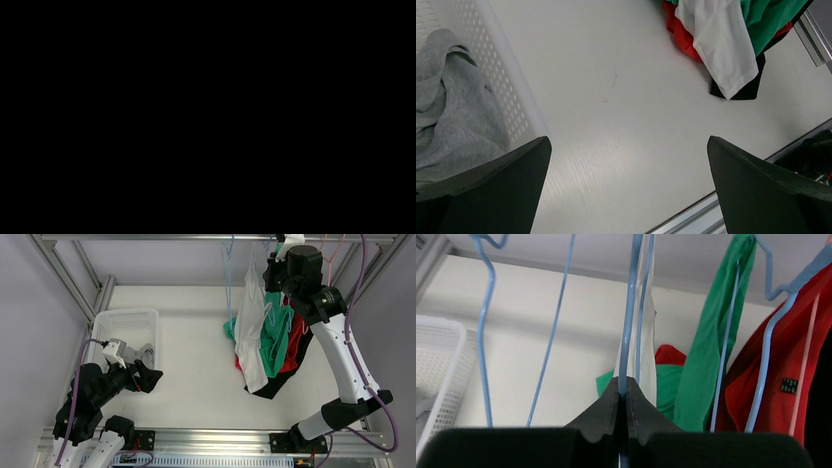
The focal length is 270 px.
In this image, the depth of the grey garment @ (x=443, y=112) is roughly 27.5 cm.
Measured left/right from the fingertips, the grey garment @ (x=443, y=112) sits 19.1 cm to the left.
